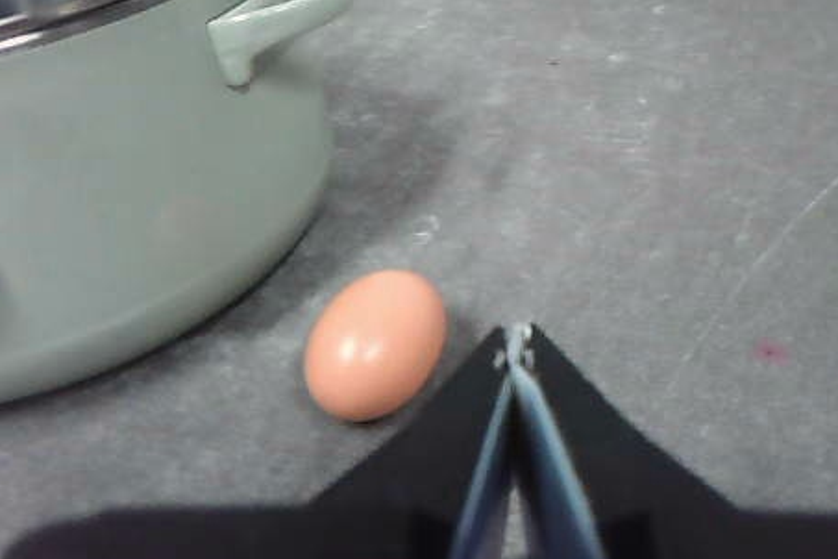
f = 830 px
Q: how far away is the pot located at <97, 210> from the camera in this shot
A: Roughly 27 cm from the viewpoint.
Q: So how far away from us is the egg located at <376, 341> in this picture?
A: Around 28 cm.
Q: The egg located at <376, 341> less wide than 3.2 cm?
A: No
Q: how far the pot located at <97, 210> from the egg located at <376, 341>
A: About 10 cm, straight-line.
